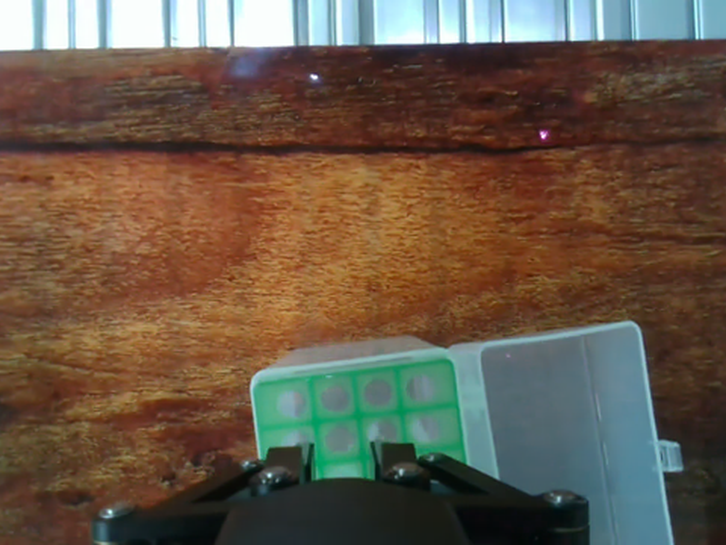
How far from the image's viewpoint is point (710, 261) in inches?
16.52

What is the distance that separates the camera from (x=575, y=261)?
418 millimetres

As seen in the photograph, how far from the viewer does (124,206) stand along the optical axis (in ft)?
1.353

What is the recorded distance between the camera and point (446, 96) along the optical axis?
41.8 cm

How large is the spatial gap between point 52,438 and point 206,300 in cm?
12.3

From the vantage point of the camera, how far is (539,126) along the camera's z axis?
41.9 centimetres

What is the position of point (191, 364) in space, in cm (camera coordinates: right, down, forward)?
(-10.4, 5.5, 41.2)

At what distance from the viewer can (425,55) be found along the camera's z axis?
41.8cm

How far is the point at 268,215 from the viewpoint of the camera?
414 mm

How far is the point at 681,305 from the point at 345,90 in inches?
9.52

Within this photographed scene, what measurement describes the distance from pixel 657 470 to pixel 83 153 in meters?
0.358

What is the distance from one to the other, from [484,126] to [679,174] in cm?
12.2

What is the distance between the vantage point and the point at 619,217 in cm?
41.9

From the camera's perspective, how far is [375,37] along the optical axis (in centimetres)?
42.0

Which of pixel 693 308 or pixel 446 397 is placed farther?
pixel 693 308

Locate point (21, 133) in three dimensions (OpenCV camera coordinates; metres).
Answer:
(-0.206, -0.084, 0.412)

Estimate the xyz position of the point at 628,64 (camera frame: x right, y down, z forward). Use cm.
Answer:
(16.2, -12.7, 42.1)

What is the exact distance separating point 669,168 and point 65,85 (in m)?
0.370

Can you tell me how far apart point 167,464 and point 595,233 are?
0.963ft

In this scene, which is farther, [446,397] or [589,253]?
[589,253]
